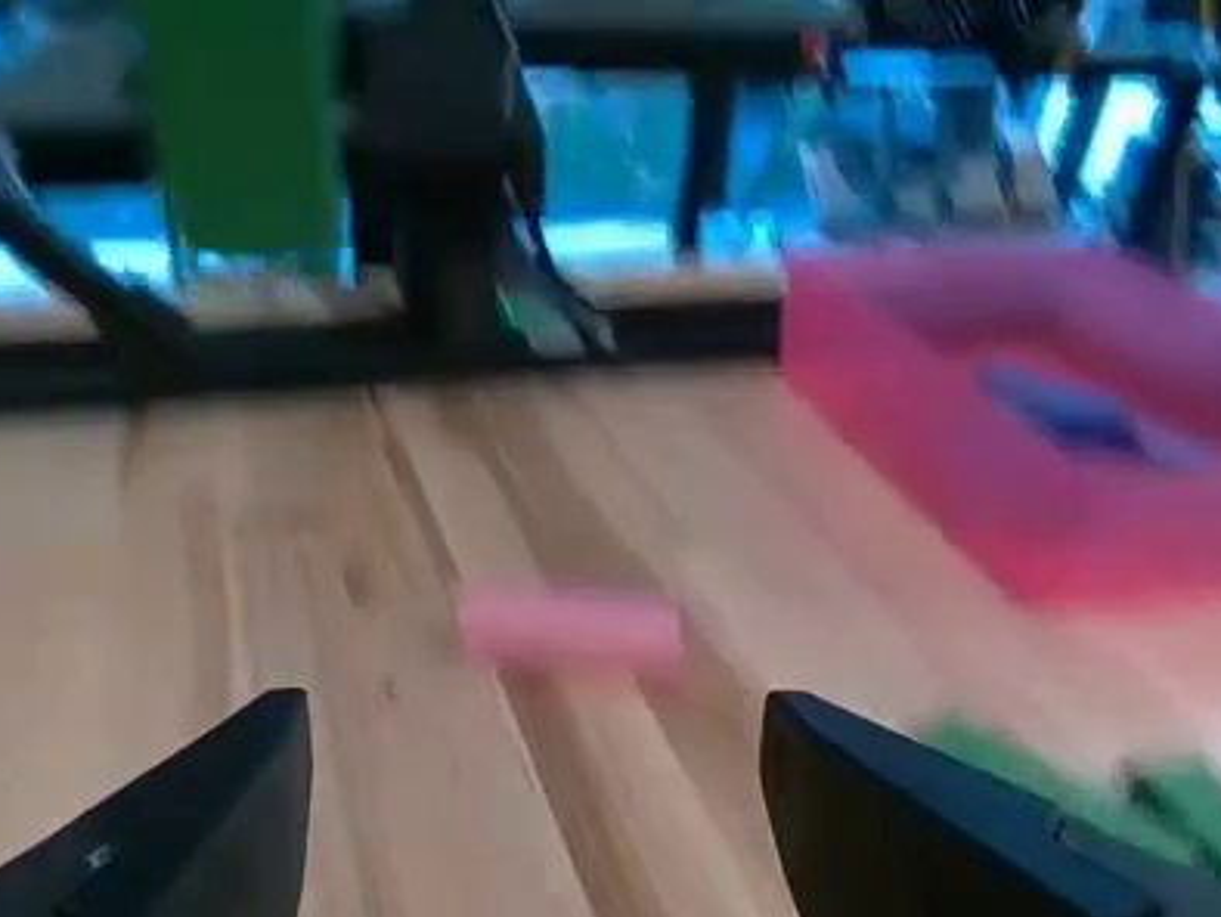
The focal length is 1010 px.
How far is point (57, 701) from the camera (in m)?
0.322
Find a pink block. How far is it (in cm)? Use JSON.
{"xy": [581, 630], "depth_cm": 33.8}
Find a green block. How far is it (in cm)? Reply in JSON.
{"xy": [1179, 788], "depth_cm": 28.5}
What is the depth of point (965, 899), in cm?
7.2
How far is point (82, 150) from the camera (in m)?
0.821
